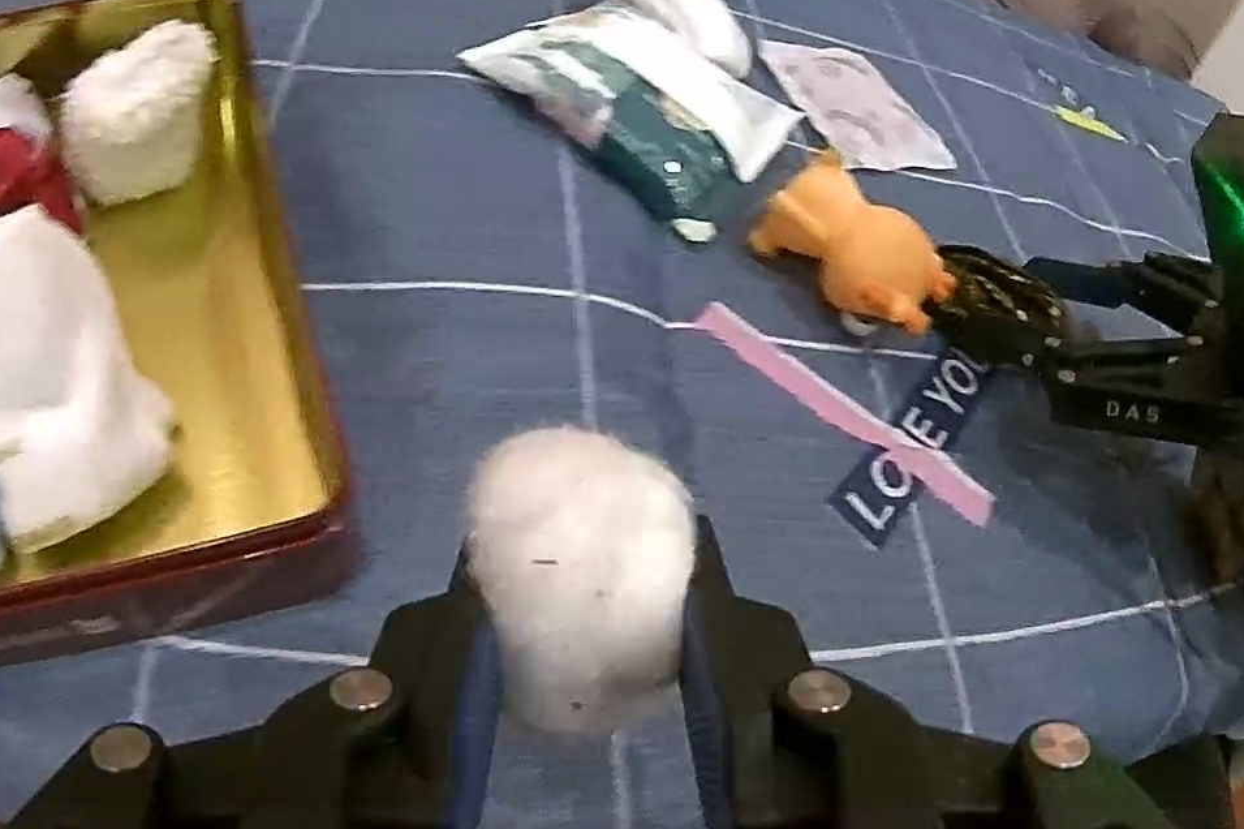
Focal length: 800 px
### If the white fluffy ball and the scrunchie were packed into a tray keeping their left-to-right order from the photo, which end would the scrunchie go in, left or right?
Right.

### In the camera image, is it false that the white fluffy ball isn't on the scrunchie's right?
No.

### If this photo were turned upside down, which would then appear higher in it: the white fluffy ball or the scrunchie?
The white fluffy ball.

